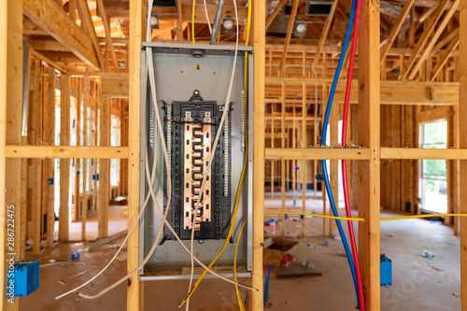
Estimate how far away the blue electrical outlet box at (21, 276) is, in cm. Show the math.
Opposite edges: (23, 261), (24, 296)
Physical span ≈ 14.9 cm
Span in the image = √((24 - 23)² + (296 - 261)²) = 35 px
Focal length ≈ 270 px
Distance from the camera = focal length · physical span / span in the image = 270 · 14.9 / 35 = 114.9 cm
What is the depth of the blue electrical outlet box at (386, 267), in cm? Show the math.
Opposite edges: (384, 253), (384, 286)
Physical span ≈ 15.0 cm
Span in the image = 286 - 253 = 33 px
Distance from the camera = focal length · physical span / span in the image = 270 · 15.0 / 33 = 122.7 cm
